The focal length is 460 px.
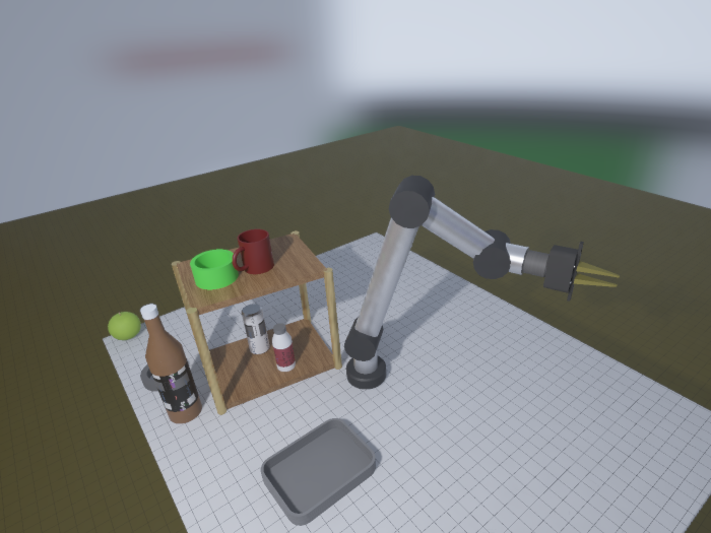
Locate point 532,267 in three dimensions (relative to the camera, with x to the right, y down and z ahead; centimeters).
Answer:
(35.7, 0.3, 91.4)

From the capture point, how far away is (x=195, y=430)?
105.3 cm

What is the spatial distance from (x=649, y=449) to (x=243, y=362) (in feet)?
3.14

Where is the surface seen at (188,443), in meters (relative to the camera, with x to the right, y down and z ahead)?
(-0.367, 0.390, 1.025)

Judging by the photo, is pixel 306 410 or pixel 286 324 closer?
pixel 306 410

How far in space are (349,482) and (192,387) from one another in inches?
16.71

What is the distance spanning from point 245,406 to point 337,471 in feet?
0.97

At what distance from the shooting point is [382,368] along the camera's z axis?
3.733ft

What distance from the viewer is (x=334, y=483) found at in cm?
91.1

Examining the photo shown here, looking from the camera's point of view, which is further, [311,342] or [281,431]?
[311,342]

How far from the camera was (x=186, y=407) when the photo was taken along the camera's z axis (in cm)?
105.6

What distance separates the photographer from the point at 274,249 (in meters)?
1.15

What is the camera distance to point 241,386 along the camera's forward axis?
114.2cm

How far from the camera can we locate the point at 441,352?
1.22 metres

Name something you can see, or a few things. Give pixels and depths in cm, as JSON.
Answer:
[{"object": "bottle", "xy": [282, 348], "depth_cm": 113.8}, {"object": "can", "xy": [255, 328], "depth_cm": 119.1}, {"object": "mug", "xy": [254, 252], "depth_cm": 102.5}]

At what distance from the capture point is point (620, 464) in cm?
90.4

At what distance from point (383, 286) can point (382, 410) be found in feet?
1.00

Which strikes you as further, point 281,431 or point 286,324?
point 286,324
